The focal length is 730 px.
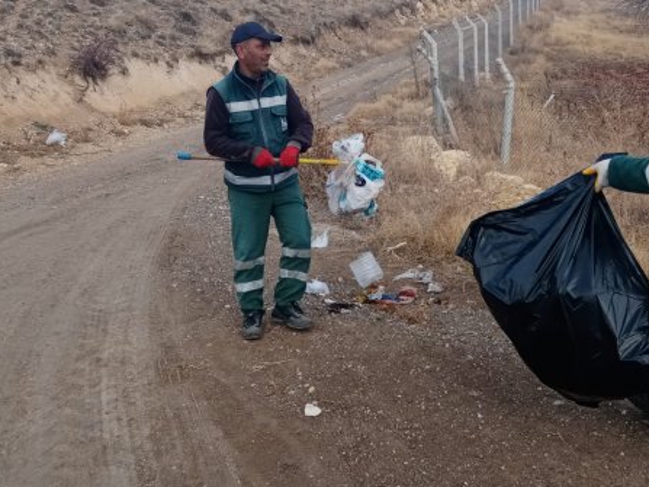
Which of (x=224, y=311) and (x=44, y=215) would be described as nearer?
(x=224, y=311)

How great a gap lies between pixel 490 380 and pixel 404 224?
2306 millimetres

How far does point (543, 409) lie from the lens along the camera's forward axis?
3.43m

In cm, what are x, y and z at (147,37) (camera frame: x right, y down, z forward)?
(-370, -433, 1559)

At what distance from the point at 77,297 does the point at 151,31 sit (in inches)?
473

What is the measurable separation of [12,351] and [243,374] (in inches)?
55.5

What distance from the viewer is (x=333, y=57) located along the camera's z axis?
66.6 feet

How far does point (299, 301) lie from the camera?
15.8 feet

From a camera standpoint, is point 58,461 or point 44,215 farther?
point 44,215

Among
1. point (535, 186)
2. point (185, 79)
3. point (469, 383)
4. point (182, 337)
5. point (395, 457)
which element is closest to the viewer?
point (395, 457)

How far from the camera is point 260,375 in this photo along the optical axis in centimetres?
389

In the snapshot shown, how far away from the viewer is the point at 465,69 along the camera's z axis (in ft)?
44.8

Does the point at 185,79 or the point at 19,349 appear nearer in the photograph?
the point at 19,349

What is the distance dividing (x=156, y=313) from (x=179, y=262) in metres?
1.02

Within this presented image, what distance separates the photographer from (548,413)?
3.39 meters

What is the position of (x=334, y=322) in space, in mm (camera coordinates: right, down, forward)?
(64, 483, 4508)

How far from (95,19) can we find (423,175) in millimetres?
10219

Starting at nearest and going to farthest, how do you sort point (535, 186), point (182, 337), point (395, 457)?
point (395, 457) → point (182, 337) → point (535, 186)

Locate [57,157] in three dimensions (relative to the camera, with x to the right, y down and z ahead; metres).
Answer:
(-3.59, -1.15, 10.08)

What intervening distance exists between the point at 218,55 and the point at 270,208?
13.3 metres

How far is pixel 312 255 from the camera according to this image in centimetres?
584

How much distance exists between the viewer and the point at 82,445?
131 inches

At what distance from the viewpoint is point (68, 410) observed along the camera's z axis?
362cm
